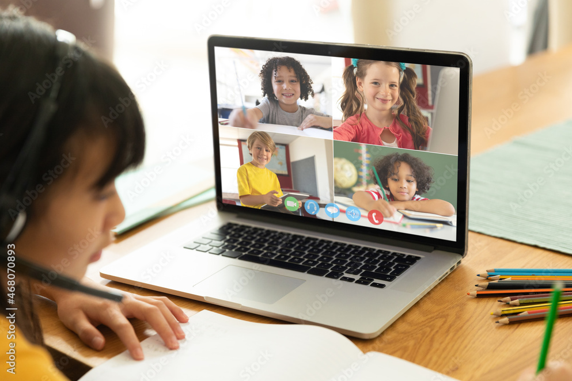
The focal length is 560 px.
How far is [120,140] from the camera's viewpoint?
55 centimetres

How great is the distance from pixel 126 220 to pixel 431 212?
548 millimetres

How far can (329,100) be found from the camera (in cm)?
84

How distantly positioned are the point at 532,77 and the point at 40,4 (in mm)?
1415

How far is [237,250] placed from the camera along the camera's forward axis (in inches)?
34.5

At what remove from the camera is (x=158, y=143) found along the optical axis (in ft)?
5.89

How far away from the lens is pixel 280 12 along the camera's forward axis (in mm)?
2424

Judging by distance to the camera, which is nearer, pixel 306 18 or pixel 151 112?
pixel 151 112

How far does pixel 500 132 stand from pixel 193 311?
962 mm

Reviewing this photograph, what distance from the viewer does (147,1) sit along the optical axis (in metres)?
1.98

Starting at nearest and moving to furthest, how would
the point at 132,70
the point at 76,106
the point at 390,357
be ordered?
the point at 76,106 → the point at 390,357 → the point at 132,70

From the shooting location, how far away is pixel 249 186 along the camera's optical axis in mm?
961

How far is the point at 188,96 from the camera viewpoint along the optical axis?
2082 millimetres

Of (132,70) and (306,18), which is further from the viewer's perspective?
(132,70)

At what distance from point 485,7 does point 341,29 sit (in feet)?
2.70

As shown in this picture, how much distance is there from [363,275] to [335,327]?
0.13 m

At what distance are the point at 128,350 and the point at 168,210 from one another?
447mm

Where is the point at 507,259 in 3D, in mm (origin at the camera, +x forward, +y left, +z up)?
(844, -332, -103)

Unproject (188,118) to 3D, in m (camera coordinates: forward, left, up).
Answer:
(2.05, 0.36, 0.26)

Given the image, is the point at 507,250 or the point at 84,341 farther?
the point at 507,250

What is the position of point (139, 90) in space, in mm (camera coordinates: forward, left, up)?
(1848, 481, 329)

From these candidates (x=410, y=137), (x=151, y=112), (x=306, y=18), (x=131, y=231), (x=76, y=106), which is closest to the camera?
(x=76, y=106)

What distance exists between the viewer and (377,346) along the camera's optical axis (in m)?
0.64
